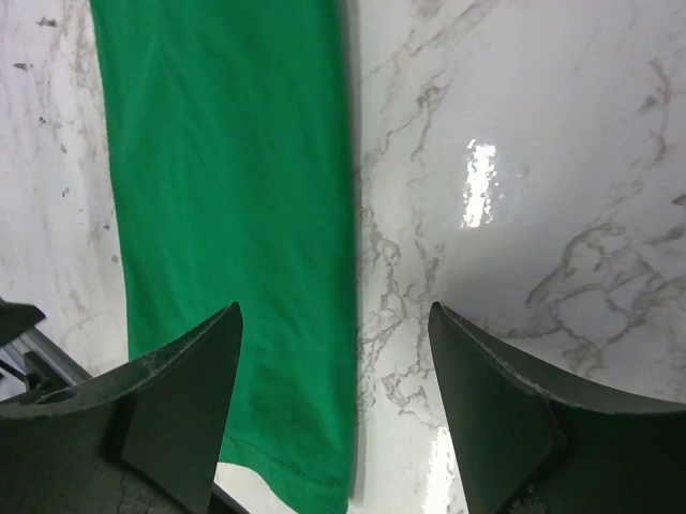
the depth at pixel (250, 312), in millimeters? 212 millimeters
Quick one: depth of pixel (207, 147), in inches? 8.1 inches
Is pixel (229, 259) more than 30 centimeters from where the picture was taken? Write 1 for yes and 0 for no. 0
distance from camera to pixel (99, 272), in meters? 0.339 meters
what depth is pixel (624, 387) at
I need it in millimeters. 119 millimeters
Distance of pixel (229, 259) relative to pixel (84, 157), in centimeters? 18.4 centimeters
